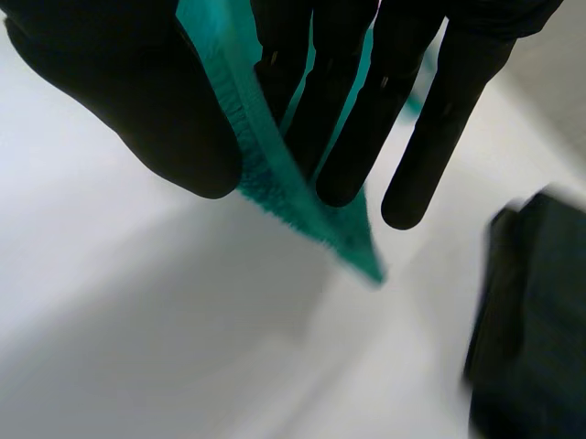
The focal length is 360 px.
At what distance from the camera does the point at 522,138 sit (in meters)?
0.479

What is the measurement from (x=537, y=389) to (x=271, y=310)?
0.152 meters

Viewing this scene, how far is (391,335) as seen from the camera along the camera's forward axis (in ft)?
0.763

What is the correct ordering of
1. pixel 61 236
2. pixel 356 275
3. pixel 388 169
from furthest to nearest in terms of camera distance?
pixel 388 169 > pixel 356 275 > pixel 61 236

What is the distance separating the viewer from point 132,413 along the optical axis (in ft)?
0.534

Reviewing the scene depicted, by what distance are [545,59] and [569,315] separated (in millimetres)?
460

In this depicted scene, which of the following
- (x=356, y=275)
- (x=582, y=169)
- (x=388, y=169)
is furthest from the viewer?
(x=582, y=169)

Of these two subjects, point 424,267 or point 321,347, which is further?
point 424,267

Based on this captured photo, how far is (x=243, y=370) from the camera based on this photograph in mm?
187

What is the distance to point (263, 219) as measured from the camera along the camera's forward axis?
227 mm

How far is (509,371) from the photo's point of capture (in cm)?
19.9

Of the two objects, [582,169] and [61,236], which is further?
[582,169]

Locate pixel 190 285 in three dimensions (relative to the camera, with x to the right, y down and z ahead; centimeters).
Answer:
(-5.3, 3.7, 19.3)

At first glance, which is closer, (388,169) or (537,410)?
(537,410)

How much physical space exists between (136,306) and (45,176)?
3.24 inches

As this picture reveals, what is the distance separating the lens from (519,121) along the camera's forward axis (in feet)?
1.666

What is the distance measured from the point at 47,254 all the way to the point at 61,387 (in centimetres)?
6.1

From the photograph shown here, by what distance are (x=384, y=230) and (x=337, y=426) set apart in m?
0.135

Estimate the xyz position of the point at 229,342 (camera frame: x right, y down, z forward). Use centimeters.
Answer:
(-3.2, 6.6, 18.9)

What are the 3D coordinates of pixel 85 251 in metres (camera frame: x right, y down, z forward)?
(-0.102, 0.017, 0.179)

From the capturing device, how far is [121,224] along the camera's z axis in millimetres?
190

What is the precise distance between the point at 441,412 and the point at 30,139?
0.934ft

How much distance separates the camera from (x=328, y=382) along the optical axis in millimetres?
202
